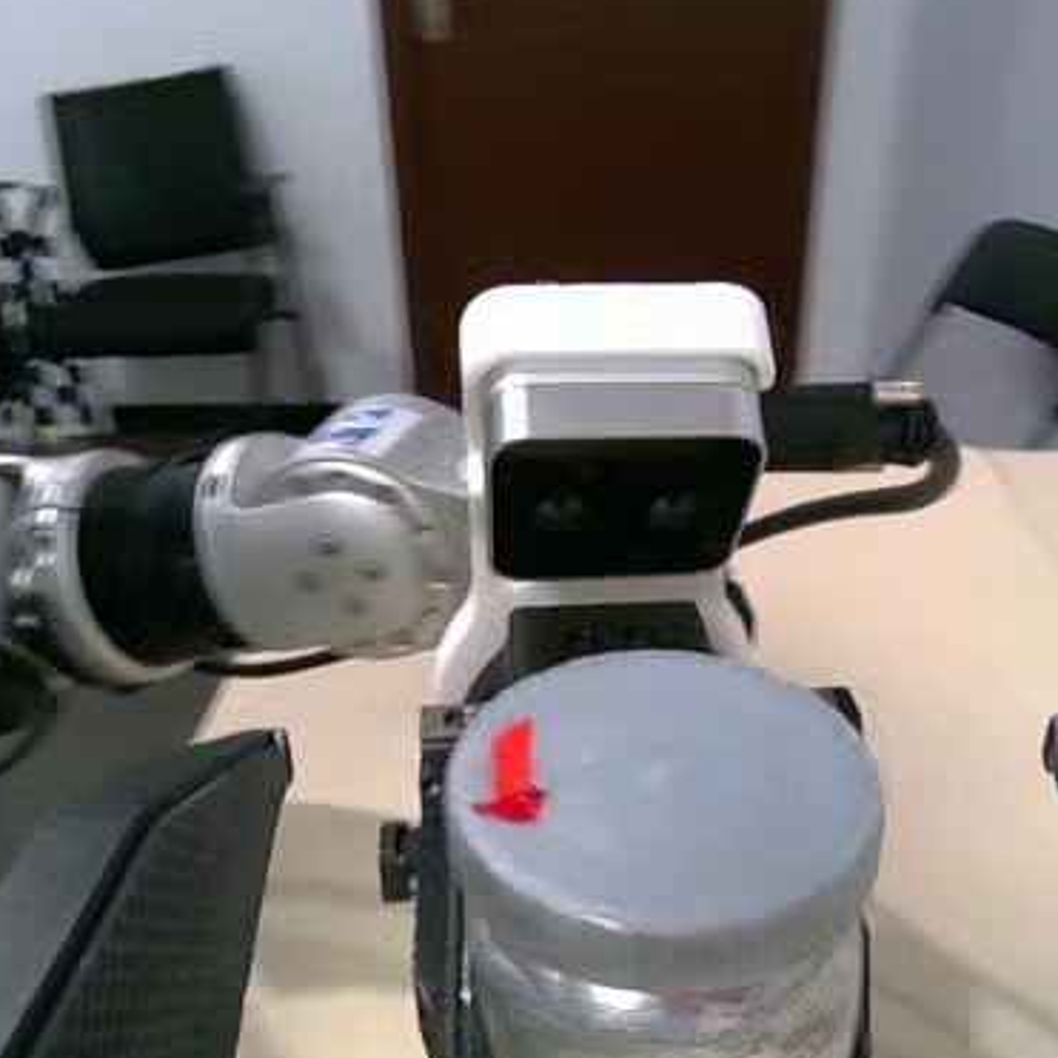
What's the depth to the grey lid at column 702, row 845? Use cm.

Around 9.9 cm.

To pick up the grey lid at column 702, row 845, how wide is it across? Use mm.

It's about 39 mm across.

